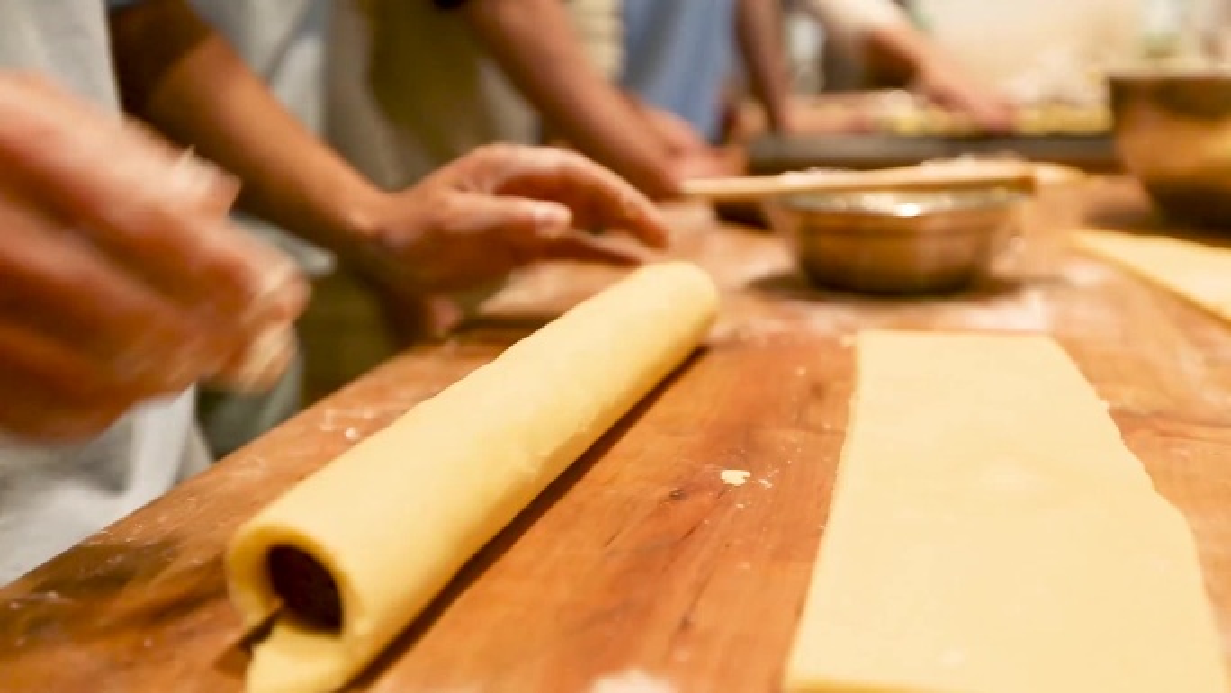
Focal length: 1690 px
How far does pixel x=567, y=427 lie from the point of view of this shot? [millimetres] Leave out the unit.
814
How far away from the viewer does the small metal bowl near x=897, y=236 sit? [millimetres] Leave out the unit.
1087
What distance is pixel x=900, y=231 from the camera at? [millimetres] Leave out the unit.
1082
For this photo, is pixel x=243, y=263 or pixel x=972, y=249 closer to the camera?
pixel x=243, y=263
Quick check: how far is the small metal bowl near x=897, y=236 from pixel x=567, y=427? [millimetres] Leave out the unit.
358
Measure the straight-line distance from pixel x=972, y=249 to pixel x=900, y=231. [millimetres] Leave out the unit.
59
